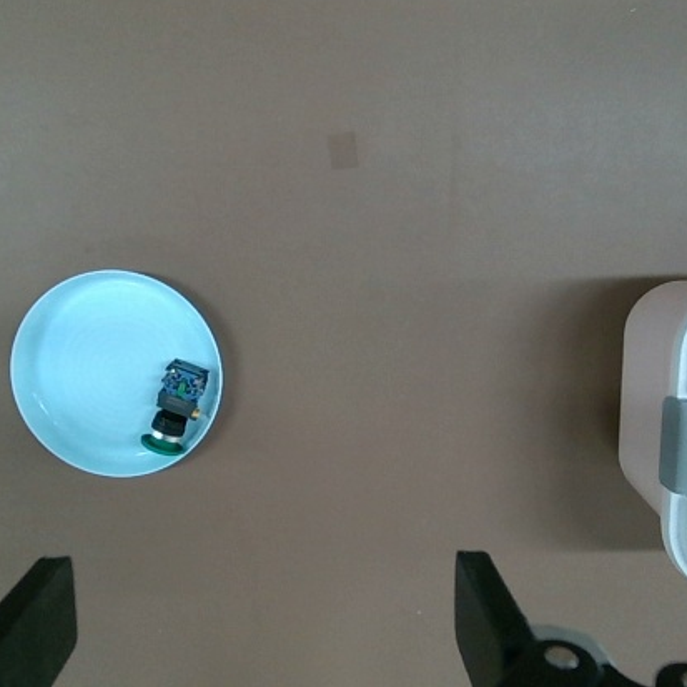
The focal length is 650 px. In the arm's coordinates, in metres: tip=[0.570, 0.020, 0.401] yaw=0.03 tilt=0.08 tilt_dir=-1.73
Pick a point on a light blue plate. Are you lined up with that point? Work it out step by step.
Light blue plate: pixel (98, 338)
Going straight down, the gripper lands at: (305, 316)
Gap right in the picture: about -0.182 m
Gap up in the picture: about -0.017 m
Picture right, in the arm's axes = (cos(yaw), sin(yaw)) = (cos(0.03), sin(0.03)) = (1.000, 0.030)
Picture up, in the arm's axes = (-sin(yaw), cos(yaw)) = (-0.030, 1.000)
Move = gap right * picture right + gap up * picture up = -0.182 * (1.000, 0.030) + (-0.017) * (-0.030, 1.000) = (-0.181, -0.022) m
Target = tip + move = (0.570, 0.020) + (-0.181, -0.022) = (0.389, -0.002) m
Distance to move = sqrt((-0.181)^2 + (-0.022)^2) = 0.182 m
Lined up (within 0.02 m)? 0.182 >= 0.02, so no
